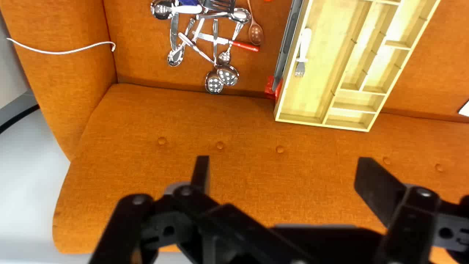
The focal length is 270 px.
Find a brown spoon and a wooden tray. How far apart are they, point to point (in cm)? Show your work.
Brown spoon: pixel (256, 32), depth ≈ 80.2 cm
Wooden tray: pixel (367, 30), depth ≈ 68.1 cm
Gap across the image ≈ 27.3 cm
Depth gap = 80.2 - 68.1 = 12.1 cm
Total distance = sqrt(gap across the image^2 + depth gap^2) = sqrt(27.3^2 + 12.1^2) = 29.9 cm
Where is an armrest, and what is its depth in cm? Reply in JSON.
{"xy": [52, 25], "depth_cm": 68.0}
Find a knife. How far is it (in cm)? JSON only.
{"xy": [206, 37], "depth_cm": 81.9}
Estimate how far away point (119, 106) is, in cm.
84.0
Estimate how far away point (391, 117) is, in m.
0.936
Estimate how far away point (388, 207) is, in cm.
13.0
